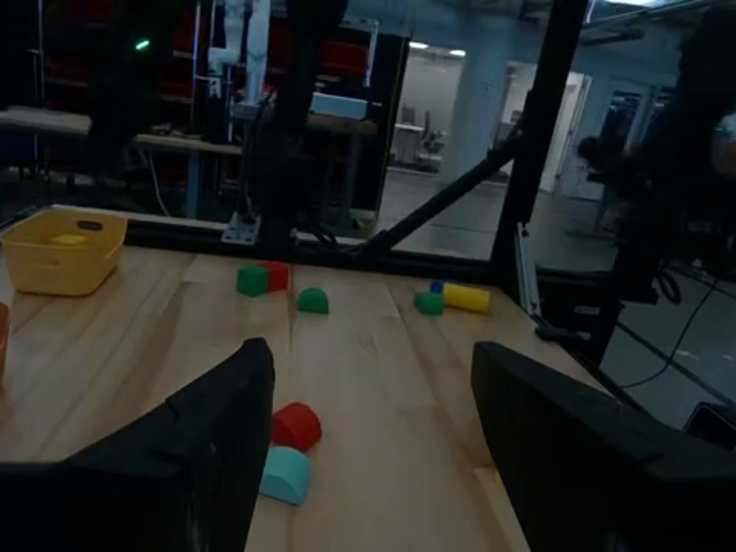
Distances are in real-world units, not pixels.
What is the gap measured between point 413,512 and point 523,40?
4195 millimetres

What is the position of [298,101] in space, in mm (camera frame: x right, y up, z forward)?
(-100, 247, 701)

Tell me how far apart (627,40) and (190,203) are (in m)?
3.477

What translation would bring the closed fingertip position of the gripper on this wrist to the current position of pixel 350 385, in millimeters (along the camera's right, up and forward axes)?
(-20, -80, 343)

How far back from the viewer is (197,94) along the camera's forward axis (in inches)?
121.63

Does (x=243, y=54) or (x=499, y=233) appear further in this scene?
(x=243, y=54)

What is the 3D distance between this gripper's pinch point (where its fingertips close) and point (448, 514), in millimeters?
260

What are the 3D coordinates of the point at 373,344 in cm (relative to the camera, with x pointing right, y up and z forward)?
(0.5, -7.4, 54.2)

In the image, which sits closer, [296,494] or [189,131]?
[296,494]

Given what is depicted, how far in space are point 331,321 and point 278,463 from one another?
270mm

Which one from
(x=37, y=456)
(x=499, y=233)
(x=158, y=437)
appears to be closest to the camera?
(x=158, y=437)

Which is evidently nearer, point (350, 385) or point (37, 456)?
point (37, 456)

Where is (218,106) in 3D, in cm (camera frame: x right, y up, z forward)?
(-91.9, 103.8, 299.1)

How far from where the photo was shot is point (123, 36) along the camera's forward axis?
46.6cm

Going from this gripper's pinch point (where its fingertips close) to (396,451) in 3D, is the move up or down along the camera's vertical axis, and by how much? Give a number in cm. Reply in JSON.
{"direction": "down", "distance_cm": 11.3}

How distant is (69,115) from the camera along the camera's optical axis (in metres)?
3.088

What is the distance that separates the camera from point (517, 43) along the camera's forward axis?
3856 mm

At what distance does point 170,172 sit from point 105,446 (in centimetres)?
348.0

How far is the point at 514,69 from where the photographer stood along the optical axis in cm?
389.1

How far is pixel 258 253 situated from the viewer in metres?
0.752

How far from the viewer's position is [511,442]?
0.298 feet

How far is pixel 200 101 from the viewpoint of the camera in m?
3.084

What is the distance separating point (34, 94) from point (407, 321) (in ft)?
12.182

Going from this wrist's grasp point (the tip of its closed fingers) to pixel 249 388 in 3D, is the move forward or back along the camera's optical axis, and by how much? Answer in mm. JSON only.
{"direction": "back", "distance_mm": 30}

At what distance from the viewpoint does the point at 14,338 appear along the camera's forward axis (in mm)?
430

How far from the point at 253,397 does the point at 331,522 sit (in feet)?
0.839

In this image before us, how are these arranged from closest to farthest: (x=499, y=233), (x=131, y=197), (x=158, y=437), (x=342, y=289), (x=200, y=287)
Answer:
(x=158, y=437) < (x=200, y=287) < (x=342, y=289) < (x=499, y=233) < (x=131, y=197)
